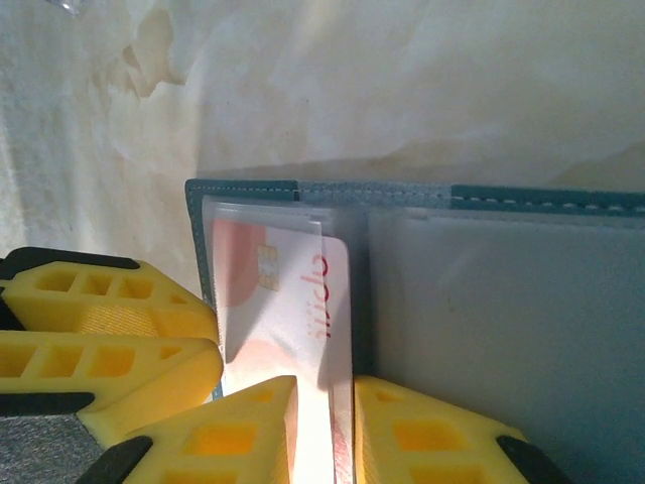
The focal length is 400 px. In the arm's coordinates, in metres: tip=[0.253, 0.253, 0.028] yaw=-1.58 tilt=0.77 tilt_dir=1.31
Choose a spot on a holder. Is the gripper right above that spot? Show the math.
Holder: at (504, 197)
Where the gripper would land: (325, 396)
Error right in the image ≈ 0.030 m
Error up in the image ≈ 0.048 m
Image right, in the arm's axes = (cos(yaw), sin(yaw)) = (cos(-1.58), sin(-1.58)) = (-0.009, -1.000)
Image up, in the arm's axes = (-sin(yaw), cos(yaw)) = (1.000, -0.009)
Move = error right * image right + error up * image up = 0.030 * (-0.009, -1.000) + 0.048 * (1.000, -0.009) = (0.048, -0.030) m
Goal = tip + move = (0.253, 0.253) + (0.048, -0.030) = (0.301, 0.223) m
Length of the move = sqrt(0.048^2 + (-0.030)^2) = 0.057 m
Lined up (within 0.02 m)? 0.057 >= 0.02, so no
